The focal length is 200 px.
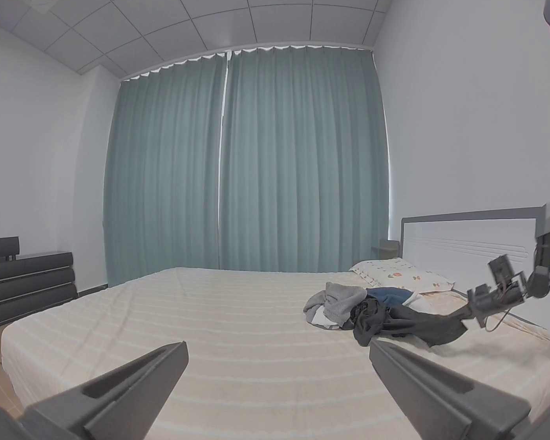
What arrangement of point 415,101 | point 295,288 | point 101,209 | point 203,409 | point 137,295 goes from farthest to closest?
point 101,209
point 415,101
point 295,288
point 137,295
point 203,409

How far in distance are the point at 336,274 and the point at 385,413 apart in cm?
127.1

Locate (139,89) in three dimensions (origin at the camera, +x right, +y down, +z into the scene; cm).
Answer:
(-179.6, -180.2, 219.8)

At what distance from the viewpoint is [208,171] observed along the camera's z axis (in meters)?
2.034

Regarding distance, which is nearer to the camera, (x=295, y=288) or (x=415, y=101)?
(x=295, y=288)

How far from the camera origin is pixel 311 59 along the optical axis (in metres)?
2.007

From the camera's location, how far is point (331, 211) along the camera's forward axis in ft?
6.290

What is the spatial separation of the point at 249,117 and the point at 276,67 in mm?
719

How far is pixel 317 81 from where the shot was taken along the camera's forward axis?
1.987 meters

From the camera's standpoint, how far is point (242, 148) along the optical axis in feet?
6.617

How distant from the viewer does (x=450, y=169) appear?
0.968 m

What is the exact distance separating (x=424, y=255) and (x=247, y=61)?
8.621ft

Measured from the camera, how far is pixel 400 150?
5.285ft

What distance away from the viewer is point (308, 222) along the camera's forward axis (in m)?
1.929

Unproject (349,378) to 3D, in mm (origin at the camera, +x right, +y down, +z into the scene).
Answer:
(176, 365, 371)

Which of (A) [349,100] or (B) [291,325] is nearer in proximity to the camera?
(B) [291,325]

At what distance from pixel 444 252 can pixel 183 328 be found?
139.8cm

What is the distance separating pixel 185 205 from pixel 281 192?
1.002 m

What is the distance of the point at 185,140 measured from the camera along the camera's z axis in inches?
81.90

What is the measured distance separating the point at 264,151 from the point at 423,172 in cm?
140.8

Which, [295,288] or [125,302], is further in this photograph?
[295,288]

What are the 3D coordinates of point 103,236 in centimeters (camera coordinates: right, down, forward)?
(-220.2, 14.9, 212.7)

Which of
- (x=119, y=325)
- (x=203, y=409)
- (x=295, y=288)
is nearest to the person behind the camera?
(x=203, y=409)
